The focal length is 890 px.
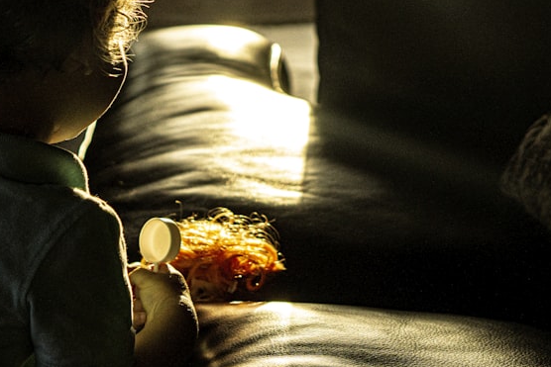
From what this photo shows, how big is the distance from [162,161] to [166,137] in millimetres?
64

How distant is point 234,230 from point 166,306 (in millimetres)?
202

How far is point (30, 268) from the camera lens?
0.70 m

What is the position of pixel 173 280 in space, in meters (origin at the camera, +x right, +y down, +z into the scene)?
(-0.11, 0.10, 0.92)

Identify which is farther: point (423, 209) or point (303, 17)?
point (303, 17)

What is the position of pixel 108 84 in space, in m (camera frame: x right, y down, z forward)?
(-0.15, -0.09, 0.78)

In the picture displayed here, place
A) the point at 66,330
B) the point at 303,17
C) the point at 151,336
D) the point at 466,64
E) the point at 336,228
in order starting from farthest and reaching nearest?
the point at 303,17
the point at 466,64
the point at 336,228
the point at 151,336
the point at 66,330

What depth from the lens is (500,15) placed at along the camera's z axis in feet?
4.40

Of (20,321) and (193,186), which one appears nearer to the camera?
(20,321)

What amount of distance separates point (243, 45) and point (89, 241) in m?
0.93

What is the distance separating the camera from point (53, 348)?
0.72 metres

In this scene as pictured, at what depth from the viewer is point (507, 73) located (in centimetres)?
135

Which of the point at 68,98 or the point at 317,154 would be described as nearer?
the point at 68,98

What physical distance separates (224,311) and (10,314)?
0.29 metres

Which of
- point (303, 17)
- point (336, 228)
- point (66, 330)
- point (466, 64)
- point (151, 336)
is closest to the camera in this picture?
point (66, 330)

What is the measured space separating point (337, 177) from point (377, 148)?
113 mm

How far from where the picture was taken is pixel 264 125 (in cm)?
132

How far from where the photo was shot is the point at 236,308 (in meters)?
0.97

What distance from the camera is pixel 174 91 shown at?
1.39 m

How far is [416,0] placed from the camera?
1.38 m

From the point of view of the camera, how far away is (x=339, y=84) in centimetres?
148

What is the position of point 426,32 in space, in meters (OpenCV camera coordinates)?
(0.23, -0.23, 1.38)

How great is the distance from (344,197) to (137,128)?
346 mm
